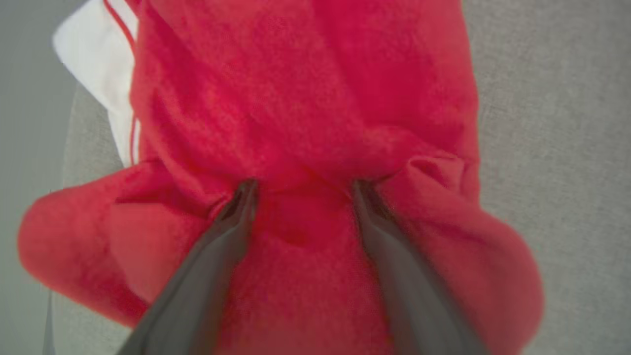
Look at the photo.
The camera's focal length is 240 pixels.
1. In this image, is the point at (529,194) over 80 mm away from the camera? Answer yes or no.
yes
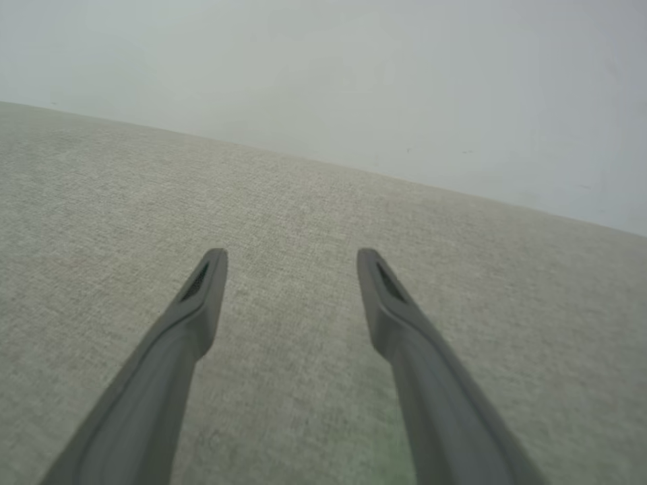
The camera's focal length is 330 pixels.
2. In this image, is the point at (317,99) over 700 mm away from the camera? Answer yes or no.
no
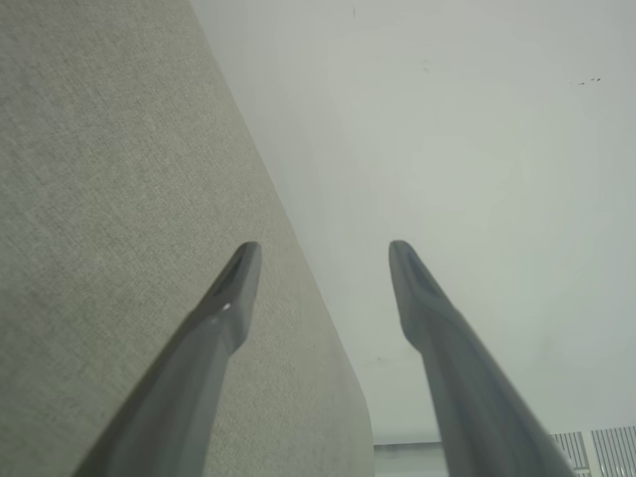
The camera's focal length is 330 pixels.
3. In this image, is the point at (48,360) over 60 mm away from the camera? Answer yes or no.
yes
